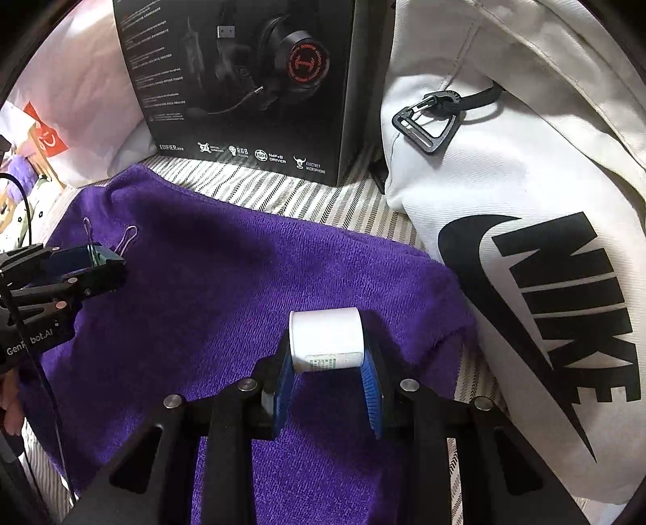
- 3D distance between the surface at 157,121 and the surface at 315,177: 17.5 cm
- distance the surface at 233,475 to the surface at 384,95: 19.1 cm
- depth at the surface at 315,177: 18.7 cm
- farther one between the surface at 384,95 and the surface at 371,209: the surface at 371,209
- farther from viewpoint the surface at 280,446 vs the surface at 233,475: the surface at 280,446
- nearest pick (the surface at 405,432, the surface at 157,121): the surface at 405,432
